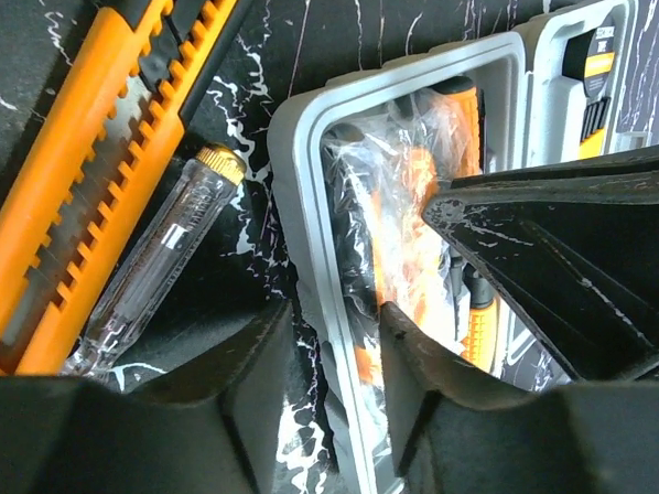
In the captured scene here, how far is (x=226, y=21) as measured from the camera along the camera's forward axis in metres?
0.098

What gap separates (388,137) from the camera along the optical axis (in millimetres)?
132

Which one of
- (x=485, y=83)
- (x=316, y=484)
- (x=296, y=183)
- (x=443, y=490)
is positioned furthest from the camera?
(x=316, y=484)

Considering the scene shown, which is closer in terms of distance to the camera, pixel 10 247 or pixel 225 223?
pixel 10 247

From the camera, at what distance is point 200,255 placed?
128mm

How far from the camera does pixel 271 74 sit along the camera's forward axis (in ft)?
0.415

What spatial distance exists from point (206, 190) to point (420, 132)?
0.240 feet

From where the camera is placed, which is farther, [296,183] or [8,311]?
[296,183]

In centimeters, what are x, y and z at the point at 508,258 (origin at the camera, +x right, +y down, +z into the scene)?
(5.9, 0.4, 13.9)

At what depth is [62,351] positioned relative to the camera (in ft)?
0.324

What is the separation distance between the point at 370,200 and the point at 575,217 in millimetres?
59

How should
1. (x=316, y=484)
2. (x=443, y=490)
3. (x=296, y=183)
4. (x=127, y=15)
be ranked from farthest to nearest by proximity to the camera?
(x=316, y=484) > (x=296, y=183) > (x=127, y=15) > (x=443, y=490)

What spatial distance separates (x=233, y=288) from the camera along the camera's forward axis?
139mm

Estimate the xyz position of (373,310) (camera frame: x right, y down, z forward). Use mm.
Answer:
(15, 22, 147)

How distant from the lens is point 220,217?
12.9 centimetres

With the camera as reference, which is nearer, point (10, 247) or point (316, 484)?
point (10, 247)

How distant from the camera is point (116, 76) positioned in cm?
8.7

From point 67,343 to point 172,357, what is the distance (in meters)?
0.037

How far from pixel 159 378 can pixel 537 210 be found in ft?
0.363

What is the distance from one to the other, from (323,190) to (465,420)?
0.082 metres

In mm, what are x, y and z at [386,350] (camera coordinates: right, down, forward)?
(17, 31, 127)

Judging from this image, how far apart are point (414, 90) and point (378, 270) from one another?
59mm

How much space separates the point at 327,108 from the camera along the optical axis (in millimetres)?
113
